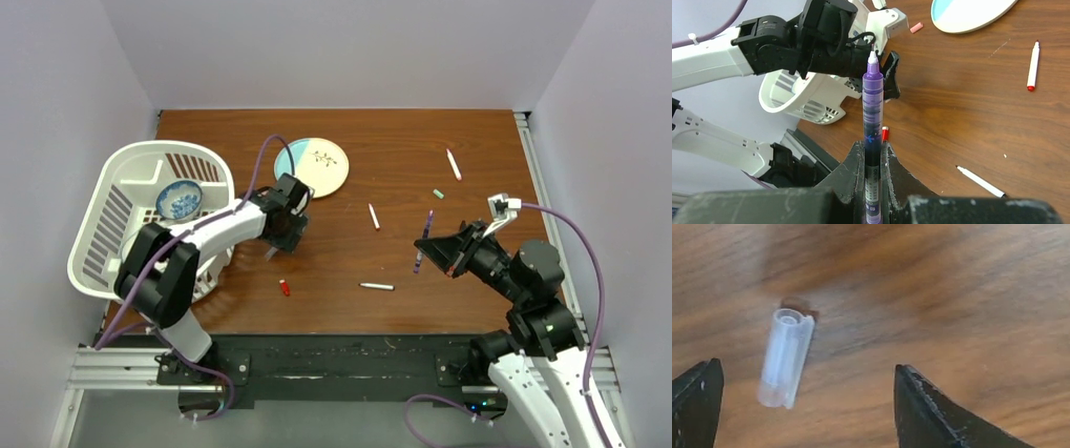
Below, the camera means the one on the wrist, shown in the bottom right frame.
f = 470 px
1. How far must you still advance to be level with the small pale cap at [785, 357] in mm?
Roughly 22 mm.
